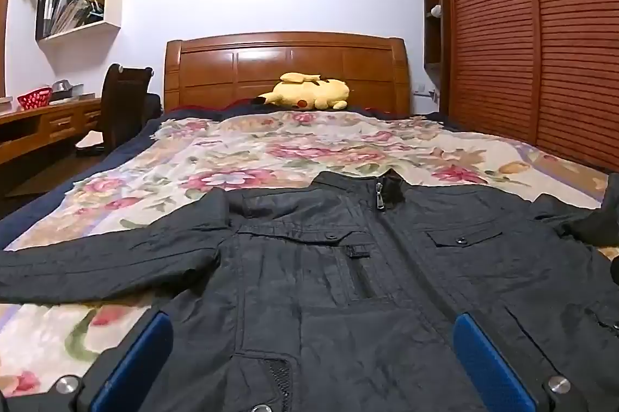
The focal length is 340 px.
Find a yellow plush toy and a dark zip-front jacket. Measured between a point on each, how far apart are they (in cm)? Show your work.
Yellow plush toy: at (307, 91), depth ≈ 160.8 cm
Dark zip-front jacket: at (344, 290), depth ≈ 31.1 cm
Gap across the image ≈ 70.3 cm
Depth gap = 160.8 - 31.1 = 129.7 cm
Straight-line distance = sqrt(gap across the image^2 + depth gap^2) = sqrt(70.3^2 + 129.7^2) = 147.5 cm
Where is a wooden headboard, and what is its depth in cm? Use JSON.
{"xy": [288, 66], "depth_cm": 175.0}
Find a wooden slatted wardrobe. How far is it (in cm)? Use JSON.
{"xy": [562, 18], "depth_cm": 73.4}
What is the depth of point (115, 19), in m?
1.478
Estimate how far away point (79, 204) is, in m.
0.568
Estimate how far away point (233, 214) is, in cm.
47.0
